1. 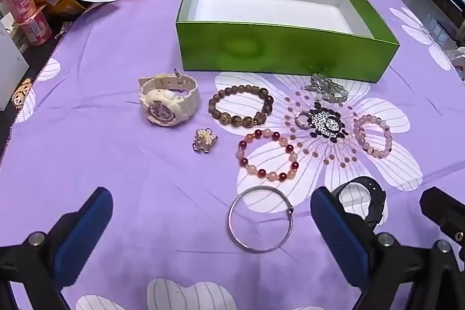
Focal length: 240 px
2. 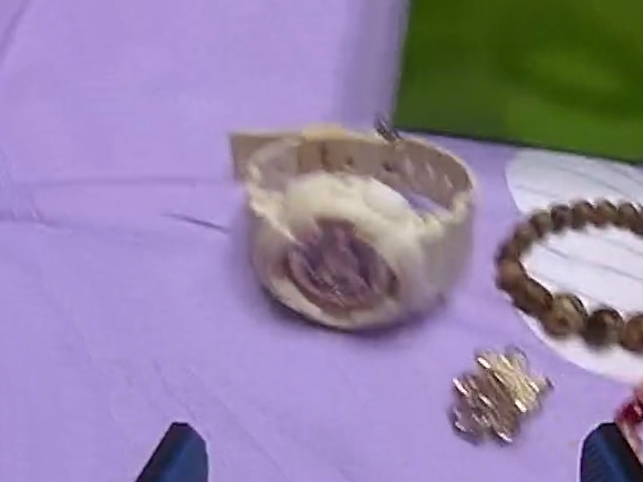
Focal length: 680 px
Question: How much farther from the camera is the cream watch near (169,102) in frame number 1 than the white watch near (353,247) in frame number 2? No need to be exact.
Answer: 3 inches

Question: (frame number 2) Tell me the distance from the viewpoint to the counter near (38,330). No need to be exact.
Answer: ~7 inches

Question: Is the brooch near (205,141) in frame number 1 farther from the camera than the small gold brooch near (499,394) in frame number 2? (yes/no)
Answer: Yes

